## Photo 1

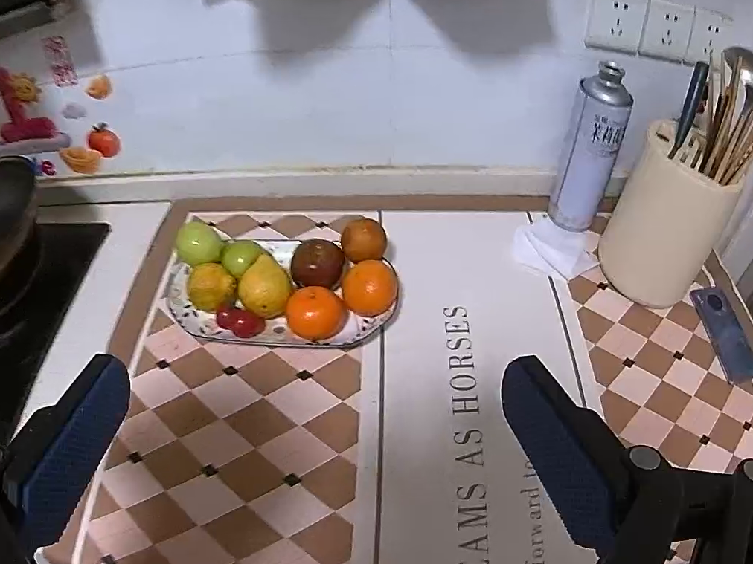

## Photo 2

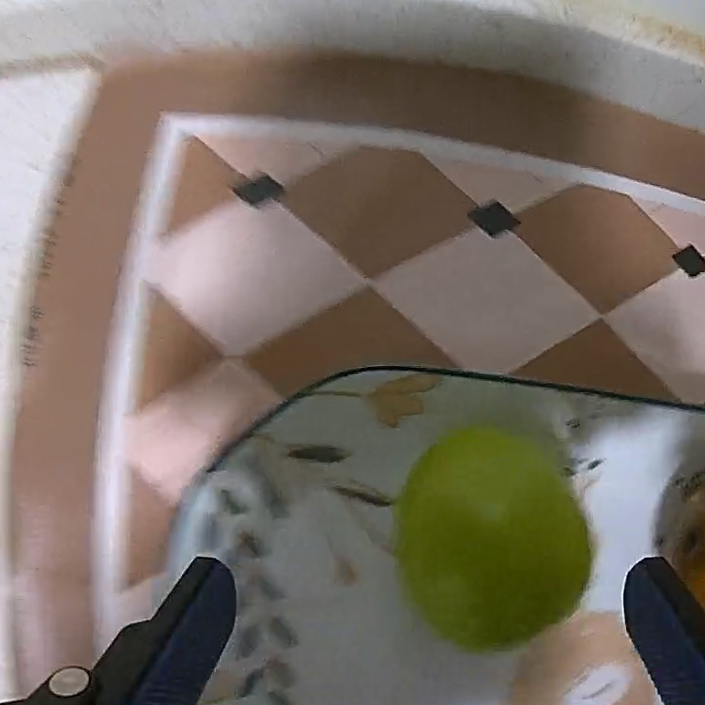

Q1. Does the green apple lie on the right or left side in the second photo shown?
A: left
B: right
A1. B

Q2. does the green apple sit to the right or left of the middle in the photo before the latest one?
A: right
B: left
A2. B

